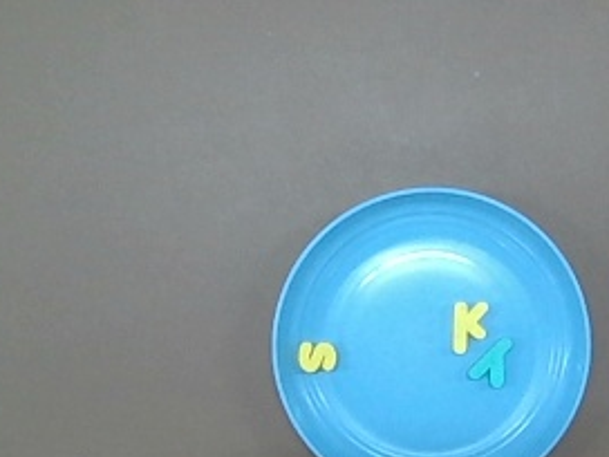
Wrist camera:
Can you estimate how far point (106, 364) is from the round sky-blue plate at (397, 265)?
A: 8 centimetres
B: 13 centimetres
C: 20 centimetres
C: 20 centimetres

Say how far point (81, 442) is from point (70, 390).
A: 7 centimetres
B: 3 centimetres
B: 3 centimetres

Say whether the round sky-blue plate at (397, 265) is located less than 73 centimetres from the camera that shot this.
A: Yes
B: No
A: Yes

Let me know the depth of point (339, 437).
A: 26 centimetres
B: 54 centimetres
B: 54 centimetres

Camera-to-point (401, 325) range?
A: 108 centimetres
B: 14 centimetres
C: 28 centimetres
D: 55 centimetres
D: 55 centimetres

Give the 3D distance separating point (401, 325) and point (357, 222).
A: 15 centimetres
B: 7 centimetres
B: 7 centimetres

I want to know how far point (106, 364) is from the camera.
A: 131 centimetres
B: 87 centimetres
C: 57 centimetres
D: 198 centimetres
C: 57 centimetres

If I drew a straight line from point (339, 437) to point (598, 359), how long would it be?
A: 11 centimetres
B: 18 centimetres
B: 18 centimetres

